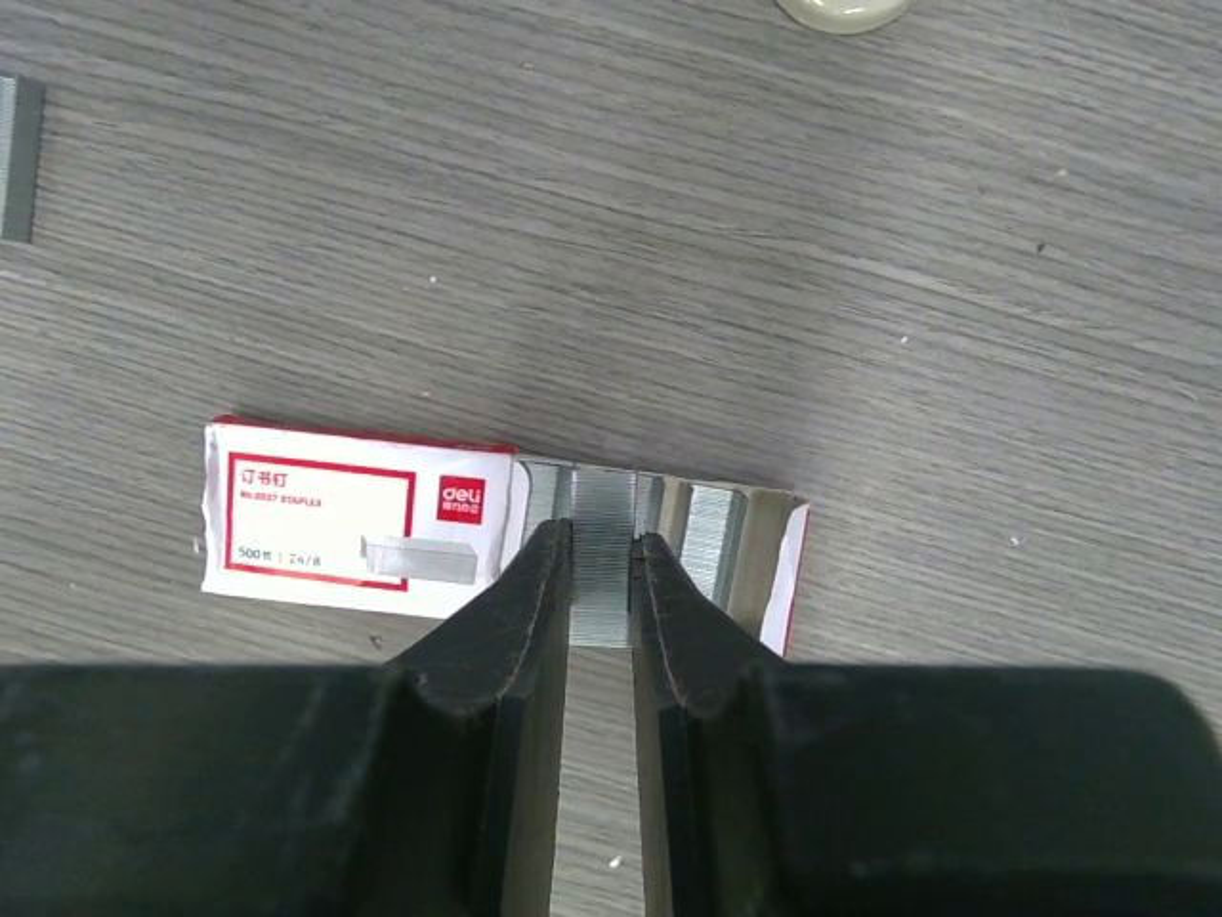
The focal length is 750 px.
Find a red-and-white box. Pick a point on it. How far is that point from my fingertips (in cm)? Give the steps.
Where the fingertips would meet: at (599, 548), depth: about 14.9 cm
Red-and-white box: at (319, 516), depth: about 16.3 cm
Ahead = object depth - fingertip depth = 16.3 - 14.9 = 1.4 cm
Right of the fingertips: about -6.1 cm
Down from the fingertips: about -0.5 cm
Total distance = sqrt(ahead^2 + right^2 + down^2) = sqrt(1.4^2 + (-6.1)^2 + (-0.5)^2) = 6.3 cm
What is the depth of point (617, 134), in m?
0.164
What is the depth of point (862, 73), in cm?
16.1
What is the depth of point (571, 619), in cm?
15.2
